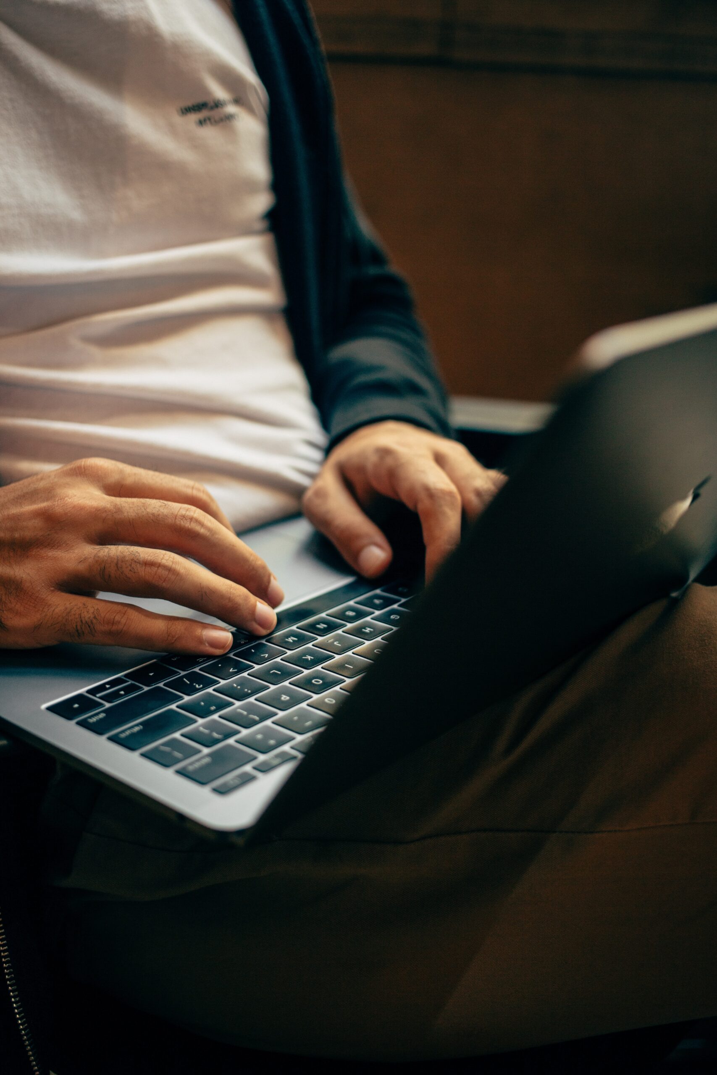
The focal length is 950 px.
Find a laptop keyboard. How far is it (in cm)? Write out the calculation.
Location: (246, 690)
Endpoints: (111, 742), (408, 613)
Apparent span = √((408 − 111)² + (742 − 613)²) = 324 px
Physical span ≈ 13.6 cm
Distance = focal length × physical span / apparent span = 950 × 13.6 / 324 = 39.9 cm
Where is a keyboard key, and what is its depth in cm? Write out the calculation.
Location: (130, 709)
Endpoints: (83, 727), (175, 692)
Apparent span = √((175 − 83)² + (727 − 692)²) = 98 px
Physical span ≈ 4.0 cm
Distance = focal length × physical span / apparent span = 950 × 4.0 / 98 = 38.8 cm
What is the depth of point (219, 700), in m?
0.397
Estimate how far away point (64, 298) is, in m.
0.543
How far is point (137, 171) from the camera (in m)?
0.572
